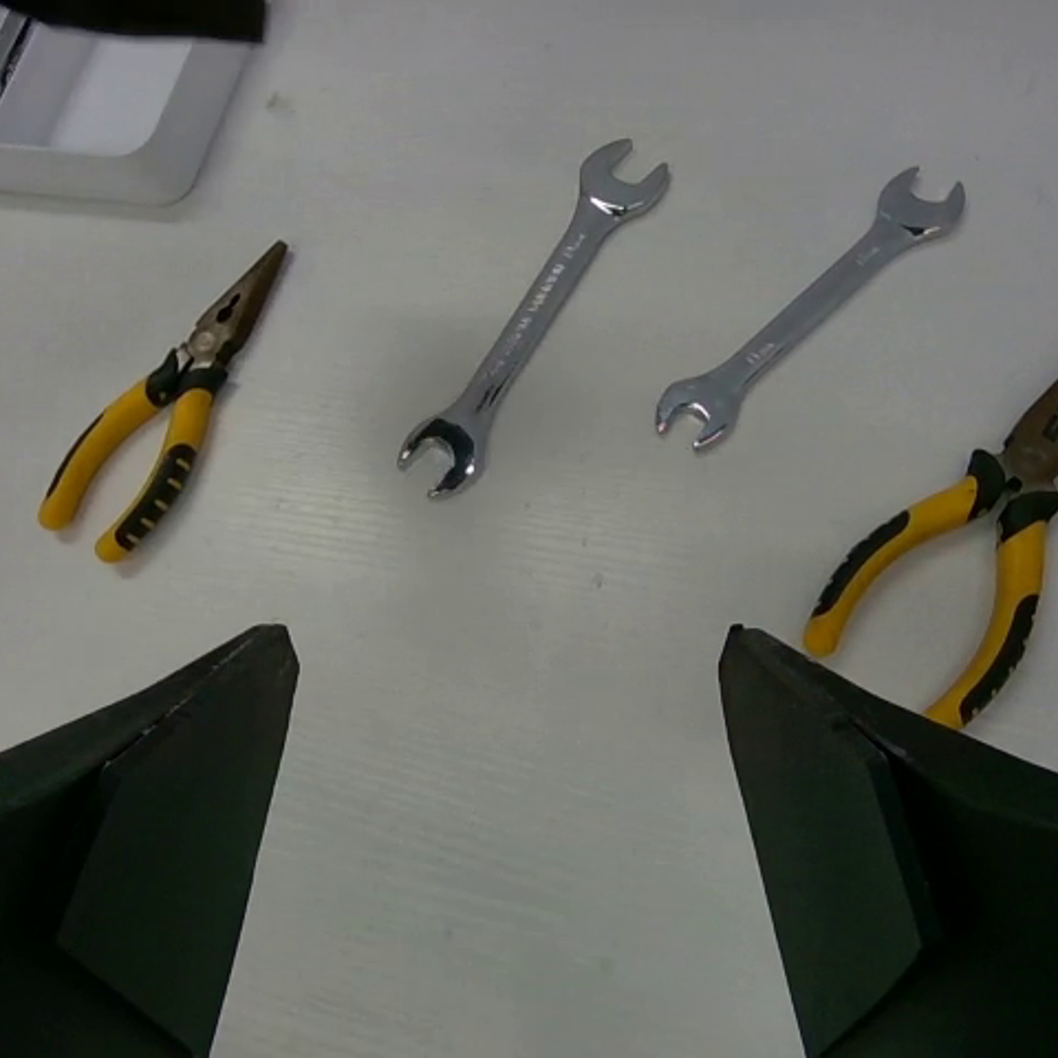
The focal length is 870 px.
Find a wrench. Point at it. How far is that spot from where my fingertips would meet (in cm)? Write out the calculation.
Where the fingertips would meet: pixel (501, 647), depth ≈ 14.9 cm
Wrench: pixel (909, 221), depth ≈ 34.2 cm
Ahead = object depth - fingertip depth = 34.2 - 14.9 = 19.3 cm
Right of the fingertips ≈ 16.2 cm
Down from the fingertips ≈ -14.1 cm
Straight-line distance = √(ahead² + right² + down²) = √(19.3² + 16.2² + (-14.1)²) = 28.9 cm
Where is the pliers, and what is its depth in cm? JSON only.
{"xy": [1045, 441], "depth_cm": 29.6}
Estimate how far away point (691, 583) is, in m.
0.315
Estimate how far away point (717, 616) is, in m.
0.309
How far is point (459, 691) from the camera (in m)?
0.320
